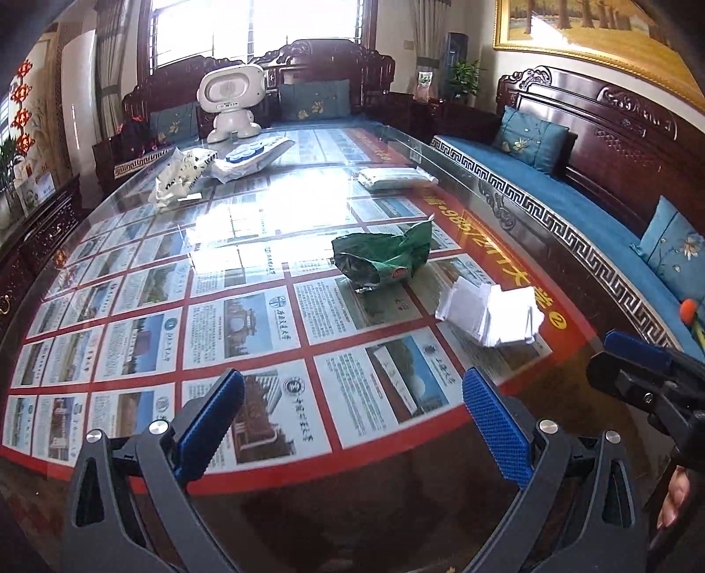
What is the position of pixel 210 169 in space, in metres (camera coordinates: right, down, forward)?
(-0.275, -0.240, 0.428)

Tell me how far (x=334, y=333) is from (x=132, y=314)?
0.208 meters

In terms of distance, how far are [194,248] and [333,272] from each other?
0.592 ft

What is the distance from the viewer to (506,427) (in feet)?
0.235

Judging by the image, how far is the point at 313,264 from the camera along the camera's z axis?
0.273 metres

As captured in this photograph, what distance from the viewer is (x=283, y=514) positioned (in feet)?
0.365

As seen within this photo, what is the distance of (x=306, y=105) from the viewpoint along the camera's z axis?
156.4 centimetres

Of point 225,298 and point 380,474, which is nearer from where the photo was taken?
point 380,474

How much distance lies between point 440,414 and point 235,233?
301 millimetres

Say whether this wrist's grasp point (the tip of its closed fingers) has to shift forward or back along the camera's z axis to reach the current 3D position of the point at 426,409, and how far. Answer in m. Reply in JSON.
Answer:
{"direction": "forward", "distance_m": 0.036}

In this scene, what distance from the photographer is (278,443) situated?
5.68 inches

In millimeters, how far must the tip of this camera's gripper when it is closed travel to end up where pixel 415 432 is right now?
70

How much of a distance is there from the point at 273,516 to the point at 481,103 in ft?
7.834

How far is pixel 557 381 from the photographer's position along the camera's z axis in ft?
0.579

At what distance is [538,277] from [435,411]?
0.232 meters

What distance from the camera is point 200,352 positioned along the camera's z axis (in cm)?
18.7

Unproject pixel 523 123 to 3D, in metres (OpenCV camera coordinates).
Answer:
(0.980, -0.989, 1.108)

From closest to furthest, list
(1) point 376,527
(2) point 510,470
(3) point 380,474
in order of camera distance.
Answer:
(2) point 510,470
(1) point 376,527
(3) point 380,474

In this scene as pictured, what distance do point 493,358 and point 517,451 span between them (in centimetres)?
14.9

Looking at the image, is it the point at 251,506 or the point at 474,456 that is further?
the point at 474,456

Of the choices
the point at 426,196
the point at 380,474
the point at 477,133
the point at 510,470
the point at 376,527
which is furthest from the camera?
the point at 477,133

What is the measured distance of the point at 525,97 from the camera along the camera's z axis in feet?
3.701

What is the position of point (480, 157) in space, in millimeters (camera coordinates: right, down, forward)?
(597, -644, 1059)

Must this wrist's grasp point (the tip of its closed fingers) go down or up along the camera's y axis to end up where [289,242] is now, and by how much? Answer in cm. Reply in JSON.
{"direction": "up", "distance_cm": 9.4}

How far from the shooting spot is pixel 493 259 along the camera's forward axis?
0.300 metres

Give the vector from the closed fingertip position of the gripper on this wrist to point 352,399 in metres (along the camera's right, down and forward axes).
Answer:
(-0.001, 0.035, 0.040)
